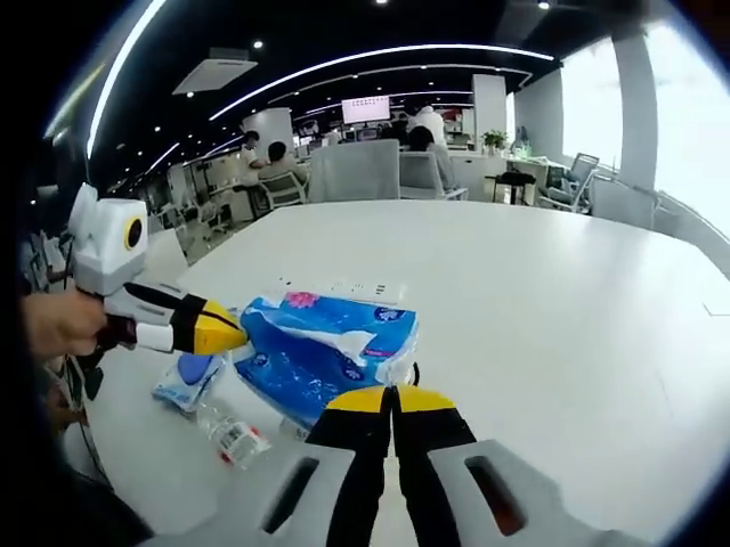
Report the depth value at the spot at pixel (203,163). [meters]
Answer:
3.9 m.
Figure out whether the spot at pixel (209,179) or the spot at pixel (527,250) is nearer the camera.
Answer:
The spot at pixel (527,250).
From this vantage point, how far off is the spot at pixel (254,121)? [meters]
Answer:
4.0 m.
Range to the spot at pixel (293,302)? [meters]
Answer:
0.2 m.
